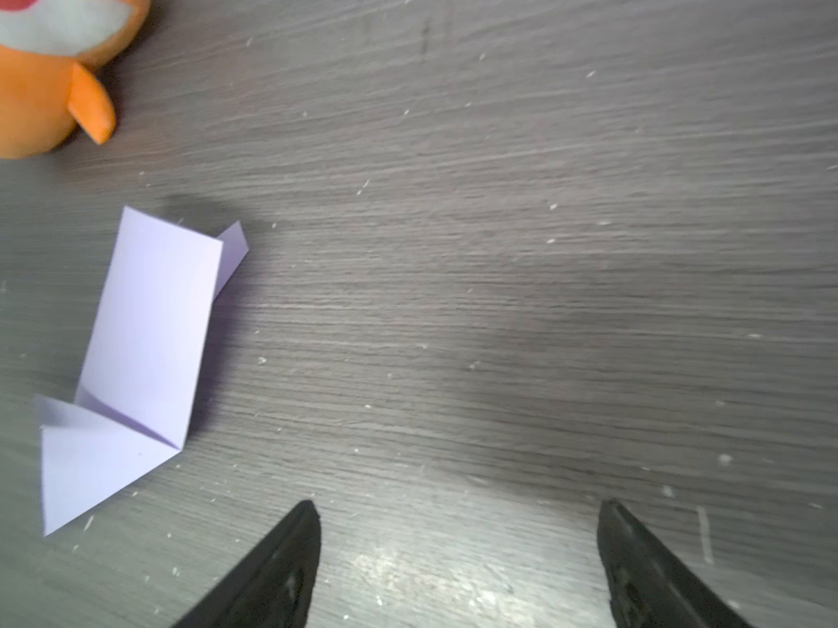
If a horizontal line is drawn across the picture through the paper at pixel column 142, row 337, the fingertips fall below it.
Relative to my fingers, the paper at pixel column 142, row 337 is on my left.
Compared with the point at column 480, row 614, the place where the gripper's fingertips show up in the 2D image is higher.
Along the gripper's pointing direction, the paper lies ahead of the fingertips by 10.8 centimeters.
